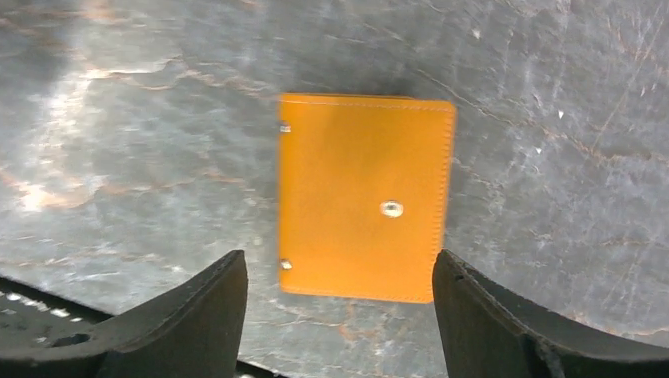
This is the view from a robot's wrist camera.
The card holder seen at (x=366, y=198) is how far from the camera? 207 mm.
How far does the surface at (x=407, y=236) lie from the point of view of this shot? I'd say 210 mm.
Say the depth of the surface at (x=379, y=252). The depth is 215 mm.
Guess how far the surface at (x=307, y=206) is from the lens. I'd estimate 213 mm.
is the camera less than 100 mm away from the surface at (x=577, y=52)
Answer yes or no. No.
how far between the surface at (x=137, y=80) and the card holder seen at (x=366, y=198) Just about 119 mm.
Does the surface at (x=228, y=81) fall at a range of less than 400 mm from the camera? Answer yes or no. Yes.
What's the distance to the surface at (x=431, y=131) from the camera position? I'd say 193 mm.
